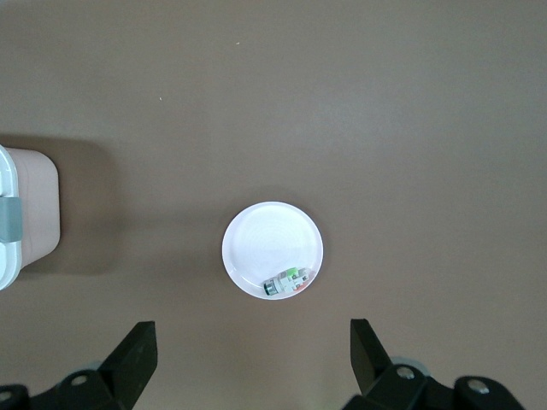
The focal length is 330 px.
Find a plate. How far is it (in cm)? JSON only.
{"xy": [272, 238], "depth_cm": 61.4}
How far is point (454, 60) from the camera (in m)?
0.57
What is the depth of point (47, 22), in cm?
57.4
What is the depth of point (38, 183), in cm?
54.0
